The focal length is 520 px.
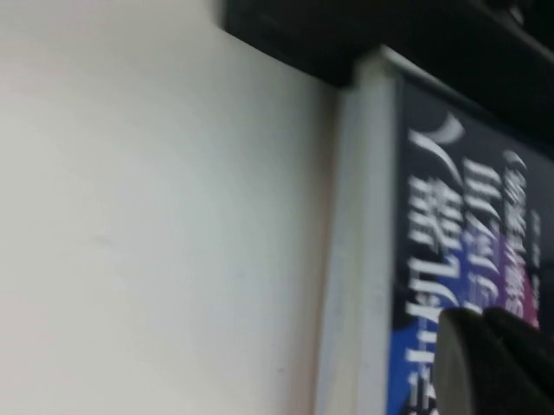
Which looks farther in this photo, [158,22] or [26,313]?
[158,22]

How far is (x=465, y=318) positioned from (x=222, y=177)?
0.185m

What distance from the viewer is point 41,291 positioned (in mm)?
215

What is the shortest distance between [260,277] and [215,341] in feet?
0.134

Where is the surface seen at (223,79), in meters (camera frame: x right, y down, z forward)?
(-0.027, -0.073, 0.284)

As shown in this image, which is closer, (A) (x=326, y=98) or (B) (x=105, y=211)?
(B) (x=105, y=211)

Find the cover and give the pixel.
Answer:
(467, 233)

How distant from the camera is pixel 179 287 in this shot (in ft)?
0.814

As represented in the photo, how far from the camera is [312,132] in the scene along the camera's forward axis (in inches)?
12.35

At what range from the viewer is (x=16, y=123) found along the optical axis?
0.723 ft

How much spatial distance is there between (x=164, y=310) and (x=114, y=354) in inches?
1.11

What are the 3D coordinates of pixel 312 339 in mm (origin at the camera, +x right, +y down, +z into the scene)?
(21, 68, 286)

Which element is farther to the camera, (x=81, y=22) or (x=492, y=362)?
(x=81, y=22)

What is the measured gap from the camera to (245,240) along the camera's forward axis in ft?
0.896

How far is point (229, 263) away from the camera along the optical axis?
265 millimetres

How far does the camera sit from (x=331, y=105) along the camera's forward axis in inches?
12.64

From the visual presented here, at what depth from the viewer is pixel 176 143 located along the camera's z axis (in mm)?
262

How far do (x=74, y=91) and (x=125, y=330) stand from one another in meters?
0.110
